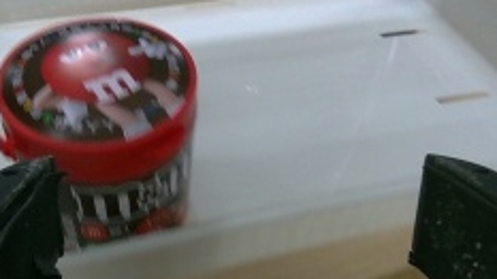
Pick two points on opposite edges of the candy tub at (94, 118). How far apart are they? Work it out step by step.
Physical size ≈ 5.5 cm
Edge pixels: (5, 130), (190, 137)
Size in the image = √((190 − 5)² + (137 − 130)²) = 185 px
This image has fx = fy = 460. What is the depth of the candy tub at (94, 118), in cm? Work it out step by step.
Depth = focal length × physical size / size in the image = 460 × 5.5 / 185 = 13.7 cm
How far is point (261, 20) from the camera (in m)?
0.304
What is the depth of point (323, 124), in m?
0.244
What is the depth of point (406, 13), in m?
0.318
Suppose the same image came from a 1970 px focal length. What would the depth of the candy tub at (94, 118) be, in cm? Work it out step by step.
Depth = focal length × physical size / size in the image = 1970 × 5.5 / 185 = 58.6 cm
